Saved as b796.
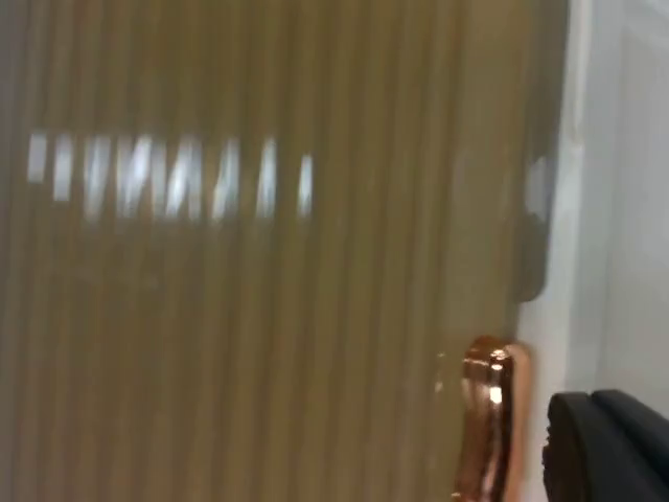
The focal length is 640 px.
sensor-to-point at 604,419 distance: 12.5 cm
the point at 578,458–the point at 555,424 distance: 1.4 cm
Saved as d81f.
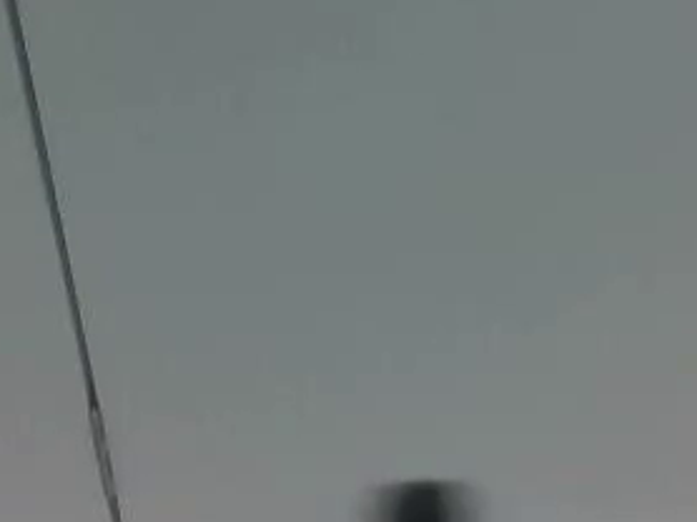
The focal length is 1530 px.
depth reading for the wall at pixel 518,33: 52.1 cm
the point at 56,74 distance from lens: 52.5 cm
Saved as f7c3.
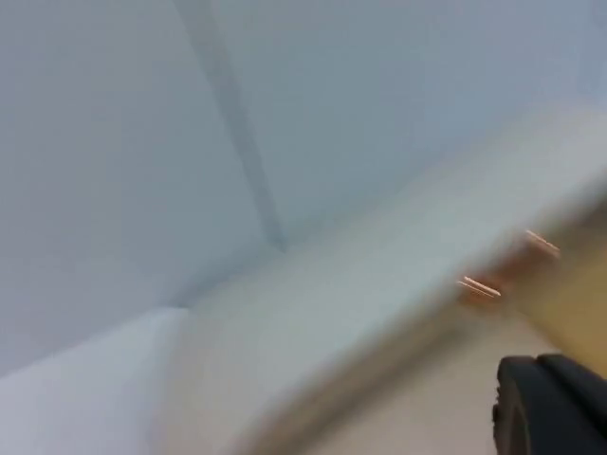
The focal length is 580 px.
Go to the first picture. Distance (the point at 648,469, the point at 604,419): 1.6 cm
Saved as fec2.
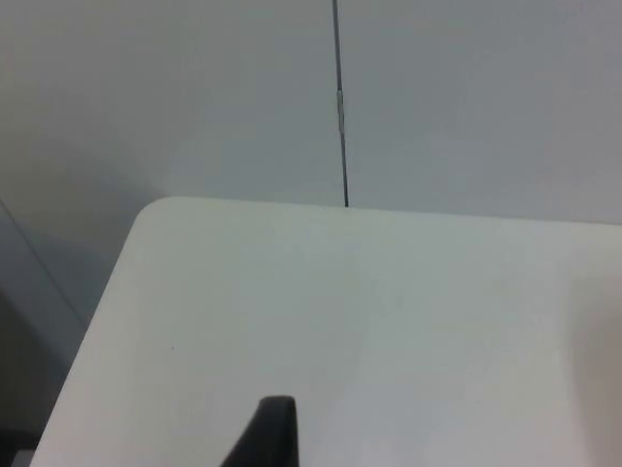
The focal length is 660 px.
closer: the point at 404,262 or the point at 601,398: the point at 601,398
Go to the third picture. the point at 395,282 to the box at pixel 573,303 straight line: 15.7 cm
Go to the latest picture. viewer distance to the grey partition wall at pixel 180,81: 59.6 cm
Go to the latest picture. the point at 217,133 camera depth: 63.5 cm
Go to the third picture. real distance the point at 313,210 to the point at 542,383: 48.5 cm
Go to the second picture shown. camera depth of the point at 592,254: 57.5 cm
